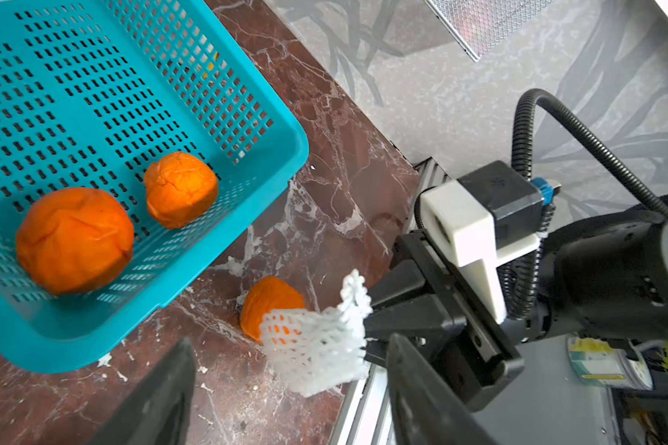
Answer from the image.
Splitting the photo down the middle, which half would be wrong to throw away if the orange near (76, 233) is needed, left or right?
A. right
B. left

B

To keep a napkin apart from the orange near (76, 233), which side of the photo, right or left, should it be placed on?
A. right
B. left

A

